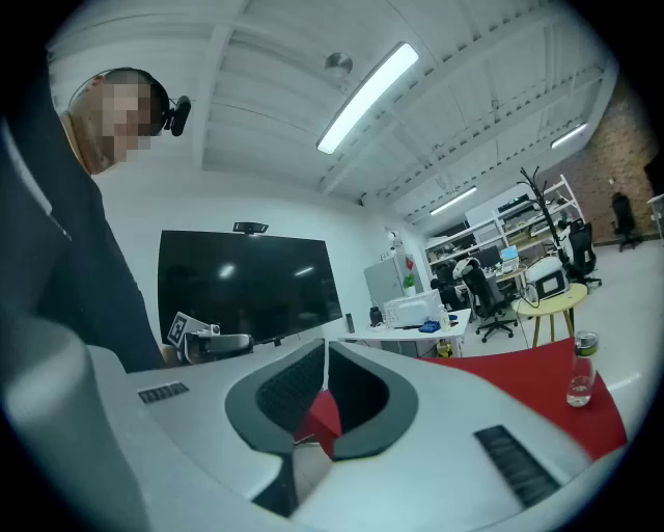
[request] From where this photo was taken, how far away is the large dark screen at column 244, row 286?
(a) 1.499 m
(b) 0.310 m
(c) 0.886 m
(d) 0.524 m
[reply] c
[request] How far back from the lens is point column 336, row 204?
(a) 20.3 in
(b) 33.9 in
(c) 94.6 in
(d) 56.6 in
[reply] c
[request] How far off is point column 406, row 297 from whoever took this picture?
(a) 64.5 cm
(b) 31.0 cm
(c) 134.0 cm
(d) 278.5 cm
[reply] c
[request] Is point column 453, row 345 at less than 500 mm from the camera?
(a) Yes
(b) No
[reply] b
